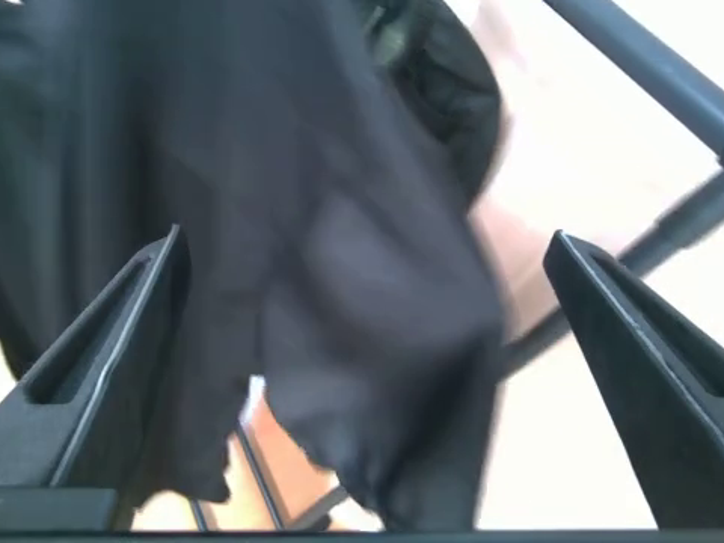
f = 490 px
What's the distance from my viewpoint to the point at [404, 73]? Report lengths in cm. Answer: 53.1 centimeters
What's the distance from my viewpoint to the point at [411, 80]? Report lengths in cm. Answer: 53.8 centimeters
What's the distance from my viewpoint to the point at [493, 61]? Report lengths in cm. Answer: 61.7 centimeters
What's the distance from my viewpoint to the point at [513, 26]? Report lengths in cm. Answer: 58.4 centimeters
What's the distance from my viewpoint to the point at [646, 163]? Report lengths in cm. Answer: 51.5 centimeters
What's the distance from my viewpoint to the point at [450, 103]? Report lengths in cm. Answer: 55.7 centimeters
